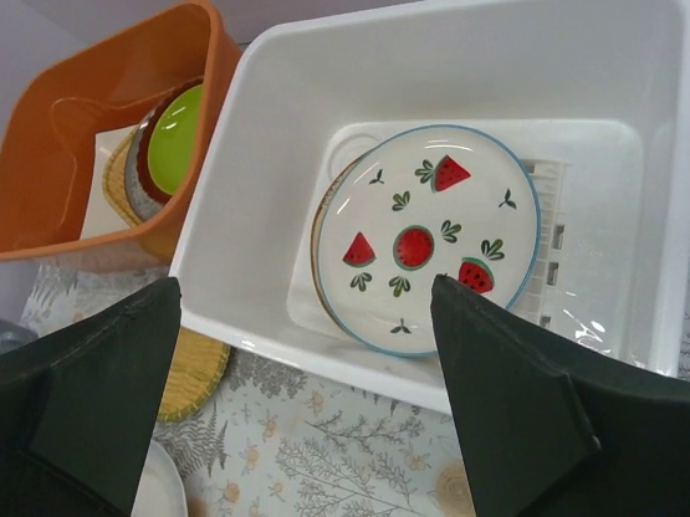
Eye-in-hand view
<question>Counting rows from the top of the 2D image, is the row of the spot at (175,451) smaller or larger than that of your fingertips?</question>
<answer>larger</answer>
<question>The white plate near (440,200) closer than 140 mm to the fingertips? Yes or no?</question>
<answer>no</answer>
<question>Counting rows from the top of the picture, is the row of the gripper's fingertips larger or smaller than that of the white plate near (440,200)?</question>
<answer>larger</answer>
